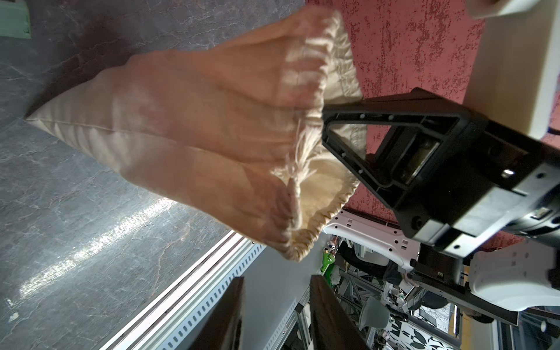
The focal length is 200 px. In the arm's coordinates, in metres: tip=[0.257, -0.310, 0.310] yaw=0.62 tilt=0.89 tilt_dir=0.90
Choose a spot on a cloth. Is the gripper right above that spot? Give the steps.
Cloth: at (267, 175)
Where the gripper would land: (118, 177)
Gap right in the image ≈ 0.003 m
Gap up in the image ≈ 0.048 m
Image right, in the arm's axes = (cos(yaw), sin(yaw)) = (cos(0.62), sin(0.62)) = (0.814, 0.581)
Image up, in the arm's axes = (-sin(yaw), cos(yaw)) = (-0.581, 0.814)
Move = gap right * image right + gap up * image up = 0.003 * (0.814, 0.581) + 0.048 * (-0.581, 0.814) = (-0.025, 0.041) m
Goal = tip + move = (0.257, -0.310) + (-0.025, 0.041) = (0.232, -0.269) m
Length of the move = sqrt((-0.025)^2 + 0.041^2) = 0.048 m
Lined up (within 0.02 m)? 0.048 >= 0.02, so no
